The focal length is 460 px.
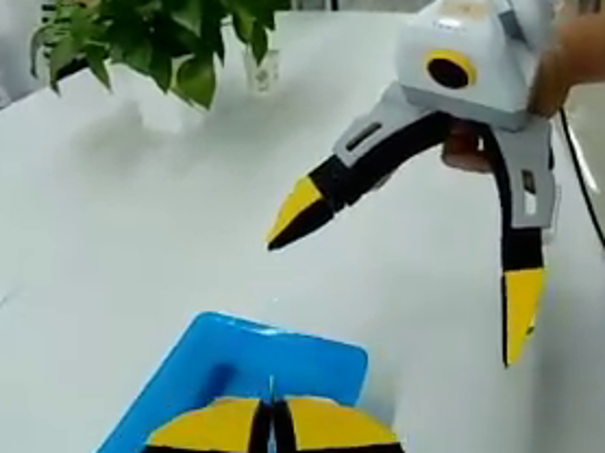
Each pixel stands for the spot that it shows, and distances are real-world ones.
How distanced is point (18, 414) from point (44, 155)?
1.700ft

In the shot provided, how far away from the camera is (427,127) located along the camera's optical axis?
0.871ft

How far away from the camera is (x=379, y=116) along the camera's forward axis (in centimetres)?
27.6

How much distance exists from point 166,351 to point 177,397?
0.070 m

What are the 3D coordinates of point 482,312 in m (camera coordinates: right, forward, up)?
(0.156, 0.373, -0.076)

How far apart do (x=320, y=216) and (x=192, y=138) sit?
47.1 centimetres

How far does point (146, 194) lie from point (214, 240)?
14.2 centimetres

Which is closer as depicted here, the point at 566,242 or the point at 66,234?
the point at 566,242

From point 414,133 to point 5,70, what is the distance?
312.7cm

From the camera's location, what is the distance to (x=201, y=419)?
97 millimetres

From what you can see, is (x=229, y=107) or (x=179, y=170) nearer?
(x=179, y=170)

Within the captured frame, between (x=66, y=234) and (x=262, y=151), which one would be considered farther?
(x=262, y=151)

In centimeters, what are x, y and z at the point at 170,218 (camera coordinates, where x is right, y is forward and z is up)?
(-15.0, 51.0, 0.8)

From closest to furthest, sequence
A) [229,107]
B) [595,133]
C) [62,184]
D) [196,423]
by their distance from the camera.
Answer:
[196,423] → [62,184] → [229,107] → [595,133]

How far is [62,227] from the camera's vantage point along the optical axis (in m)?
0.499

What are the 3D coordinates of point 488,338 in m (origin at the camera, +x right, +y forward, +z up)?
(0.152, 0.348, -0.093)

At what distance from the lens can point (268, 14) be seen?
0.613m

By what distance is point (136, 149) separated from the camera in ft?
2.221

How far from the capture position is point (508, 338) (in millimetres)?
206

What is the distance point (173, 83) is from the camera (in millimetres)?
607

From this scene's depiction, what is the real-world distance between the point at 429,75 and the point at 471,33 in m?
0.034

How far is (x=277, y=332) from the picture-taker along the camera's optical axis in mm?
300

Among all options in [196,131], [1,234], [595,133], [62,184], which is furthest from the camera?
[595,133]
